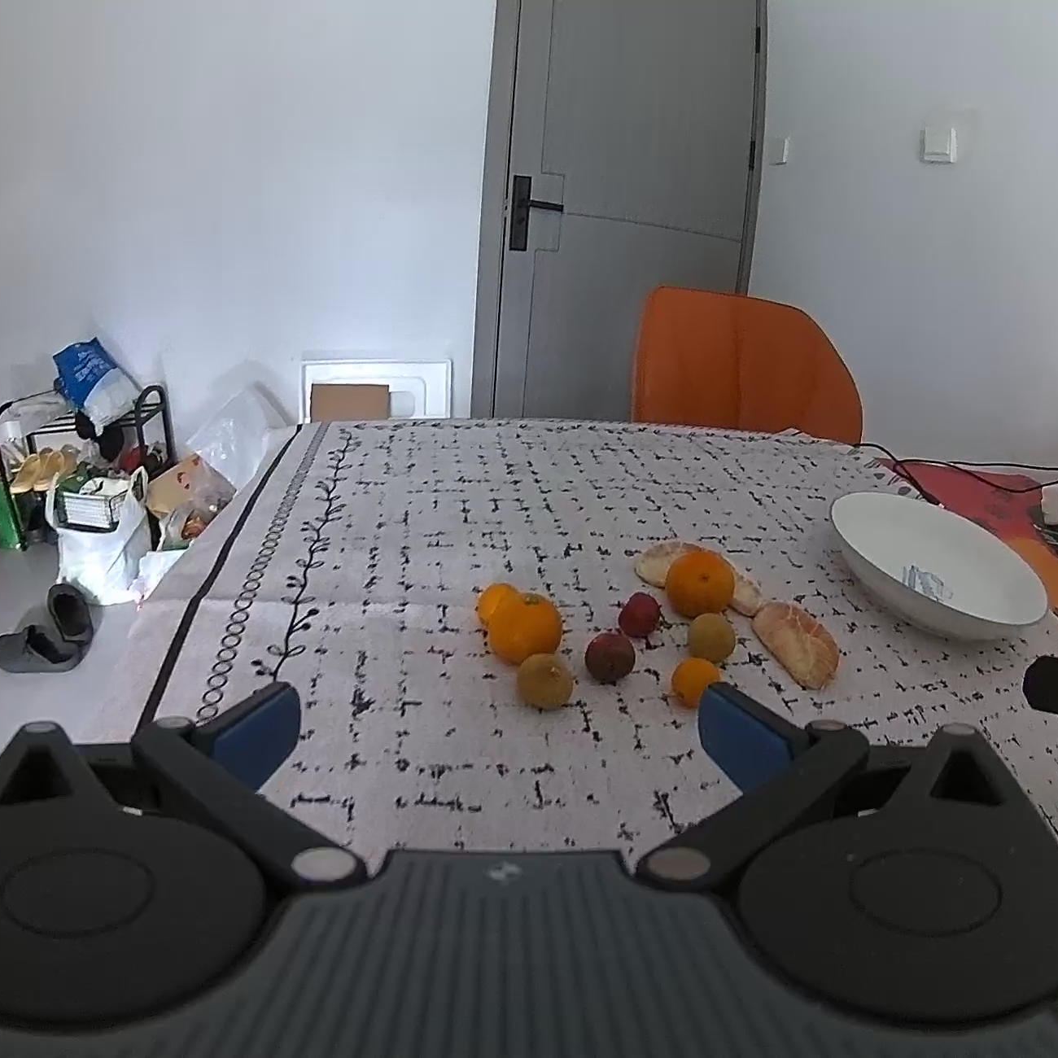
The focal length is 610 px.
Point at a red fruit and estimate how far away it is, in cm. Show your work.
Pixel: (610, 655)
Edge pixels: (588, 670), (630, 643)
Size in the image = sqrt((630 - 588)**2 + (670 - 643)**2) = 50 px
Actual size ~ 2.5 cm
Distance = focal length * actual size / size in the image = 610 * 2.5 / 50 = 30.5 cm
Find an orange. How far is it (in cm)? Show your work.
Pixel: (524, 626)
Edge pixels: (487, 634), (561, 622)
Size in the image = sqrt((561 - 487)**2 + (634 - 622)**2) = 75 px
Actual size ~ 3.8 cm
Distance = focal length * actual size / size in the image = 610 * 3.8 / 75 = 30.9 cm
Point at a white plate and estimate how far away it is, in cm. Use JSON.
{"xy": [940, 570], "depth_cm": 42.1}
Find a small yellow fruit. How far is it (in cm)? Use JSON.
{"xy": [710, 630], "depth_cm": 32.0}
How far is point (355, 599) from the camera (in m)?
0.352
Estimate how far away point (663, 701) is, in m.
0.295
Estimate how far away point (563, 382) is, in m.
1.865
